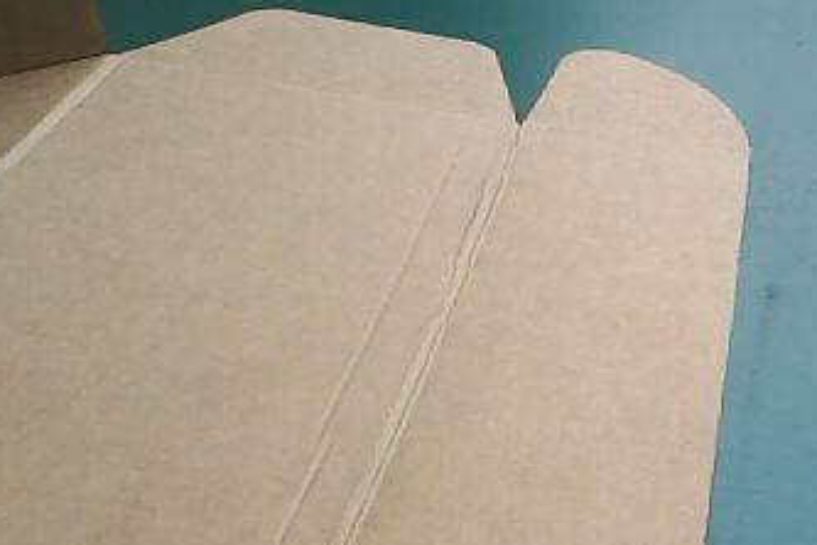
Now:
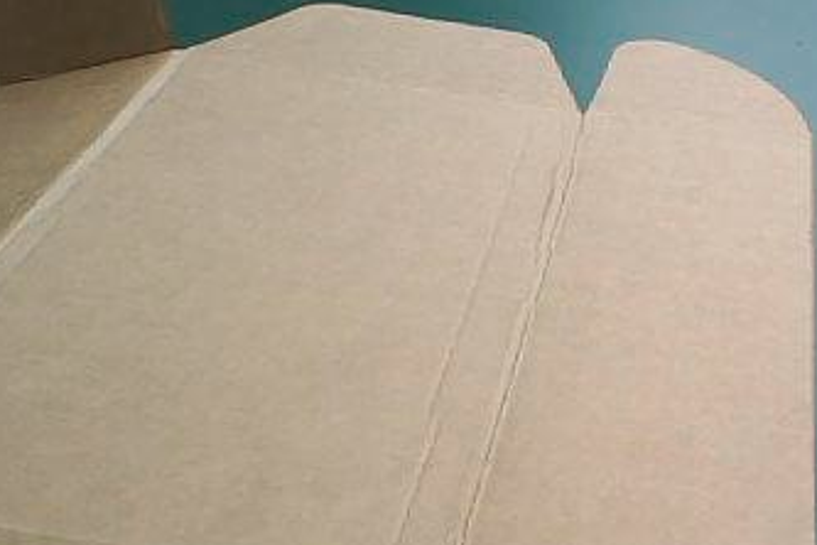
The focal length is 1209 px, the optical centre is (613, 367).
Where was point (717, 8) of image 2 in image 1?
[715, 9]
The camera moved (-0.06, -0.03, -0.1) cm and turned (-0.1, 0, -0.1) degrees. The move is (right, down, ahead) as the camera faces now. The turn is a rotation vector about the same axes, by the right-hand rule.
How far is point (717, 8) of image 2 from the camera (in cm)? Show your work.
Same point in image 1: (715, 9)
Lens distortion: small
Corrected for the turn = (715, 9) rotated by (0.1, 0, 0.1) degrees = (716, 7)
Parallax in x = 716 - 717 = -1 px, too small to triangulate
Depth by eye ≈ 63.6 cm
